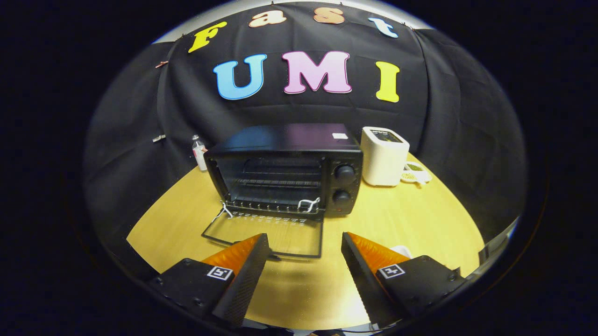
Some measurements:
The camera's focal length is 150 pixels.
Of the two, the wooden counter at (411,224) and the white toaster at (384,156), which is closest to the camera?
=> The wooden counter.
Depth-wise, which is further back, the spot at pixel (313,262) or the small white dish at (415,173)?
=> The small white dish at (415,173).
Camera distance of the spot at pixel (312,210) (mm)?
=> 334 millimetres.
